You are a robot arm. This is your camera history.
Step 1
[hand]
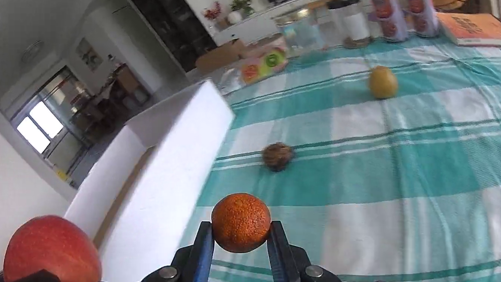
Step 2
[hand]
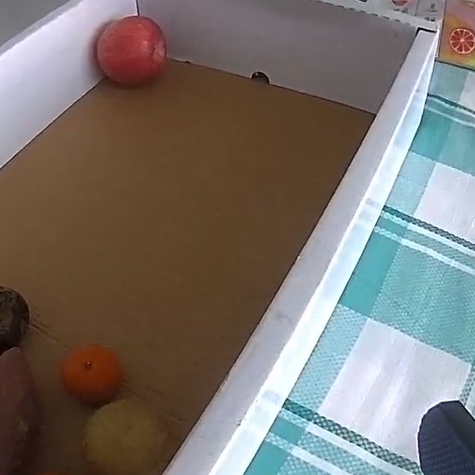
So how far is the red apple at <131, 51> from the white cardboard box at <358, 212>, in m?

About 0.296 metres, straight-line.

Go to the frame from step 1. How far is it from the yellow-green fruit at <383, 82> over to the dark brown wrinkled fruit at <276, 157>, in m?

The distance is about 0.191 metres.

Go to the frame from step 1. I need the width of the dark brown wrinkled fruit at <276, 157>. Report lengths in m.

Looks like 0.039 metres.

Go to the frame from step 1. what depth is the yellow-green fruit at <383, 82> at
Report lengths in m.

Roughly 0.263 metres from the viewpoint.

